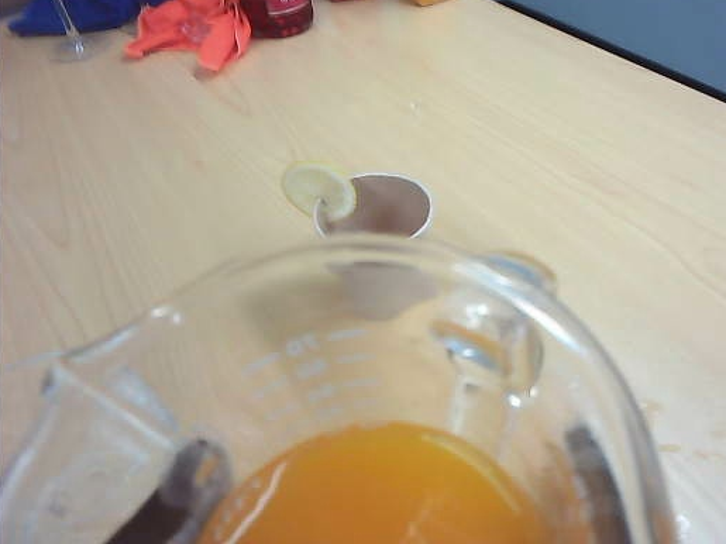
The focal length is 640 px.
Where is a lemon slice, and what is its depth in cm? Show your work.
Location: (308, 183)
Opposite edges: (284, 173), (353, 208)
Size in the image = √((353 - 284)² + (208 - 173)²) = 77 px
Actual size ≈ 4.9 cm
Distance from the camera = focal length · actual size / size in the image = 640 · 4.9 / 77 = 40.7 cm
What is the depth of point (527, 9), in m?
2.546
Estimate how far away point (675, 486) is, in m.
0.348
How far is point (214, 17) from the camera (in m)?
0.800
